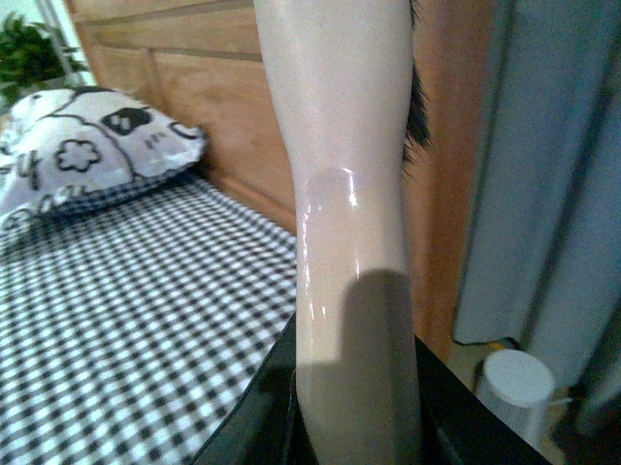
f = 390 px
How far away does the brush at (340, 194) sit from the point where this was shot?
I'd estimate 7.8 centimetres.

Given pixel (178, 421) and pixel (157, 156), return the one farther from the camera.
Pixel (157, 156) is the farther one.

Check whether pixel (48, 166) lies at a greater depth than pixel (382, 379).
Yes.

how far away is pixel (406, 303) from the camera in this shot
7.5 centimetres, roughly.

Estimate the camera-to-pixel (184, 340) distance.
Its depth is about 44.2 centimetres.

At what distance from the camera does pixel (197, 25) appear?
Its depth is about 62.3 centimetres.

